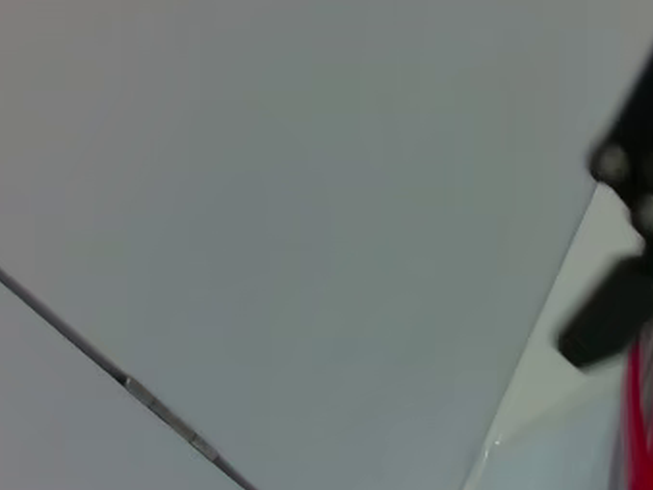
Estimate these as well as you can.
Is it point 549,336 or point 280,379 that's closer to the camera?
point 280,379
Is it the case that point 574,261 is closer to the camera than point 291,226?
no
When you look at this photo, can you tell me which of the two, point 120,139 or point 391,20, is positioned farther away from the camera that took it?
point 391,20
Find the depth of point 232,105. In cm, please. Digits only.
40.0
